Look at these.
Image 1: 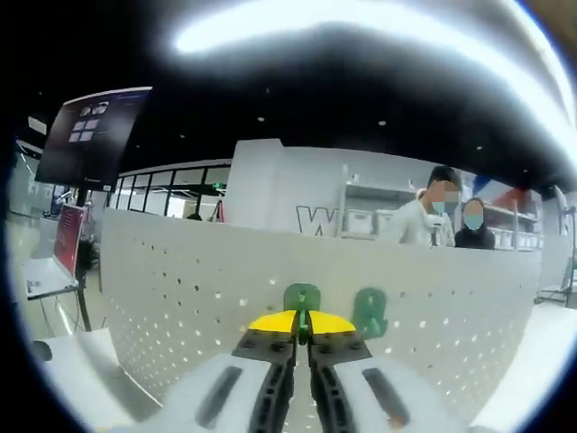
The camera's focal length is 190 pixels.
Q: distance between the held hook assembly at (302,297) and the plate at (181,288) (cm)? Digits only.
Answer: 13.1
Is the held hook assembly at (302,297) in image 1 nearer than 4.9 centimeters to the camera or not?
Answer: No.
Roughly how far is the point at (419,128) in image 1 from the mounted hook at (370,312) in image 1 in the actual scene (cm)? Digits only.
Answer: 286.4
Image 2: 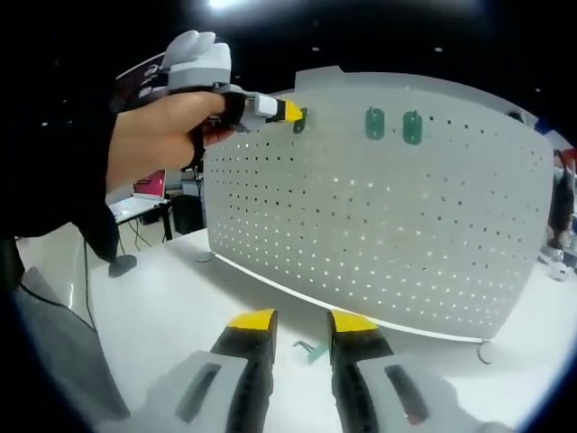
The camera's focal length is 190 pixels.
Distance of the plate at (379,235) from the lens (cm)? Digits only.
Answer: 25.2
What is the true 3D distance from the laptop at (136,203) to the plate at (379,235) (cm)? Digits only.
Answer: 87.0
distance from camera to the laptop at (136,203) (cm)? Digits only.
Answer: 58.4
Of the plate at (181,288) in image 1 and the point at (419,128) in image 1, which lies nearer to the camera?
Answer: plate at (181,288) in image 1
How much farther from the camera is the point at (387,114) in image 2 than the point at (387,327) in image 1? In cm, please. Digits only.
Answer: 8.1
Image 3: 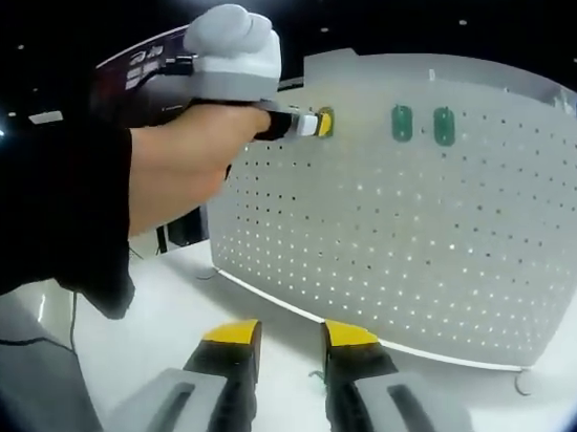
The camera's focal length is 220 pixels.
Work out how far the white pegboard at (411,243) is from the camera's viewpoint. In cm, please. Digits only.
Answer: 24.0
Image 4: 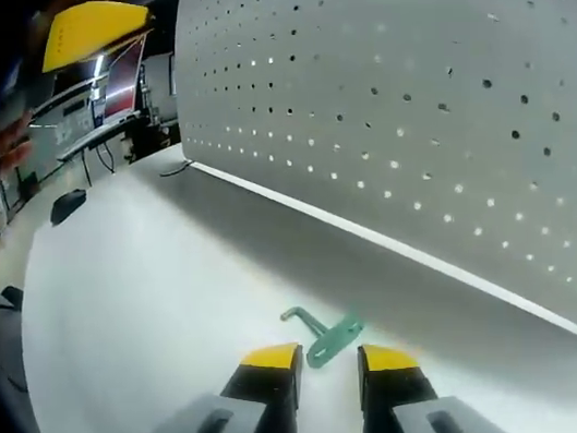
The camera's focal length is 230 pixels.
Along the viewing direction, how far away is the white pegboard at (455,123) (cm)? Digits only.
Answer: 11.0
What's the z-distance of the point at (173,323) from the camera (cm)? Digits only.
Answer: 13.6
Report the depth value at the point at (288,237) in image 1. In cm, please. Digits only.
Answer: 14.6
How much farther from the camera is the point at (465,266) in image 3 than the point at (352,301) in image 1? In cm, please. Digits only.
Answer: 6.7
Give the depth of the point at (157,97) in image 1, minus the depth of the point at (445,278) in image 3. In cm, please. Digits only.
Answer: 164.0
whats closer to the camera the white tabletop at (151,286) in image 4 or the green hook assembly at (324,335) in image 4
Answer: green hook assembly
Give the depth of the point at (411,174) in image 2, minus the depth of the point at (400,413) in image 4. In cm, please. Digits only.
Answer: 16.8
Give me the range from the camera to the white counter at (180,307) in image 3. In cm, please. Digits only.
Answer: 36.3
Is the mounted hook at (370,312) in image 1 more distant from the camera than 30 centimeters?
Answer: No.
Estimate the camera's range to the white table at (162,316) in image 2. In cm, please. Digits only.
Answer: 24.9
